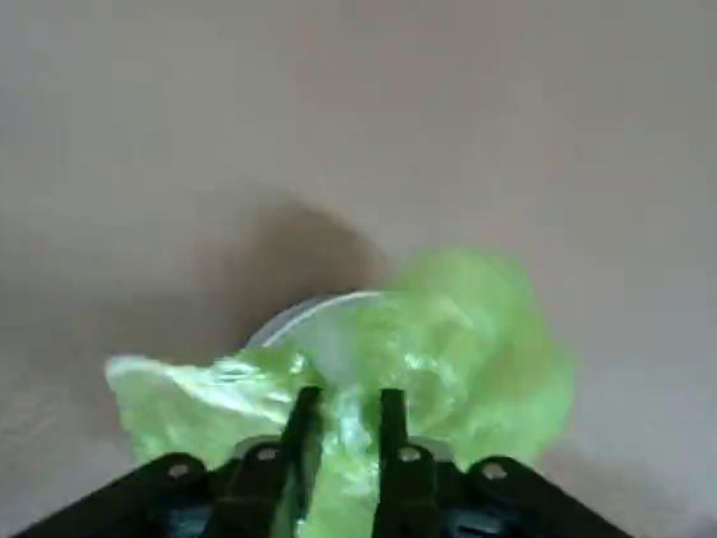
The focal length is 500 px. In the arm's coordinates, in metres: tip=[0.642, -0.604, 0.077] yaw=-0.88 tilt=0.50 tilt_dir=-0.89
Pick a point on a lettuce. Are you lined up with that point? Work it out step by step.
Lettuce: at (468, 325)
Spot straight below the gripper: (354, 415)
Error right in the picture ~ 0.039 m
Error up in the picture ~ 0.025 m
Picture right, in the arm's axes = (cos(yaw), sin(yaw)) = (cos(-0.88), sin(-0.88)) = (0.637, -0.771)
Picture up, in the arm's axes = (-sin(yaw), cos(yaw)) = (0.771, 0.637)
Move = error right * picture right + error up * picture up = 0.039 * (0.637, -0.771) + 0.025 * (0.771, 0.637) = (0.044, -0.014) m
New position = tip + move = (0.642, -0.604) + (0.044, -0.014) = (0.686, -0.618) m
Distance to move = sqrt(0.044**2 + (-0.014)**2) = 0.046 m
Lined up (within 0.02 m)? 0.046 >= 0.02, so no
